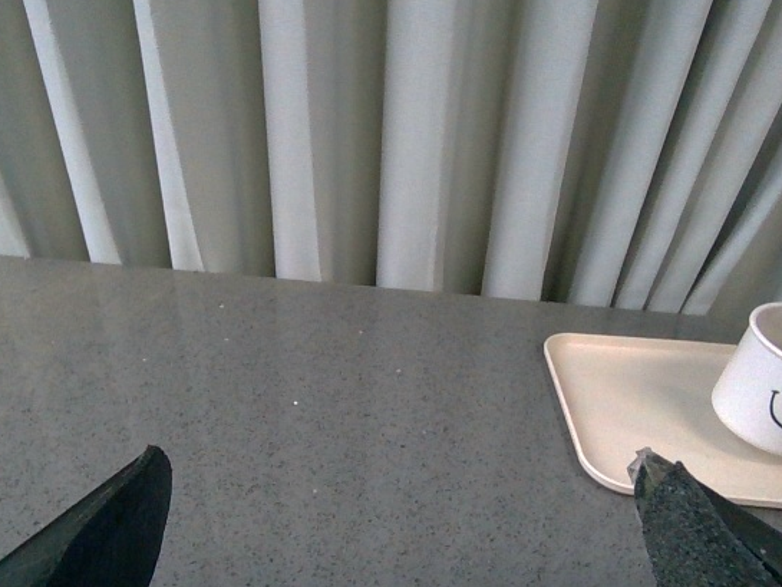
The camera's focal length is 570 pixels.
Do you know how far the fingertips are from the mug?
Distance is 41.0 centimetres.

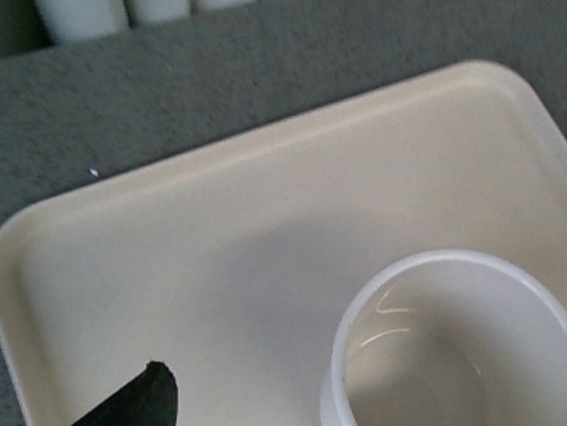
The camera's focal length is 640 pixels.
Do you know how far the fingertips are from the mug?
Distance is 20.9 centimetres.

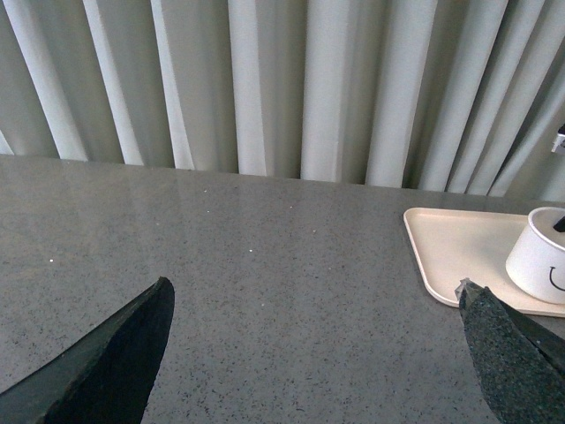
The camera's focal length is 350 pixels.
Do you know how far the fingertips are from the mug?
Distance is 41.8 centimetres.

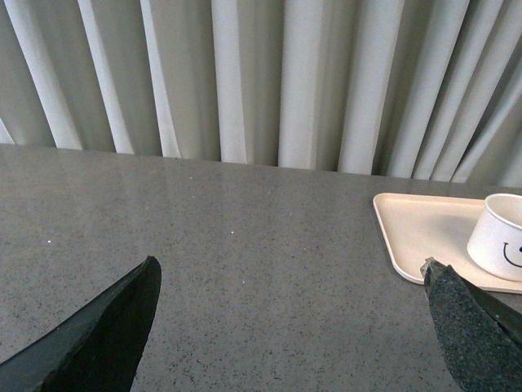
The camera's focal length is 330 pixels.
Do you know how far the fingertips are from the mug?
Distance is 41.8 centimetres.

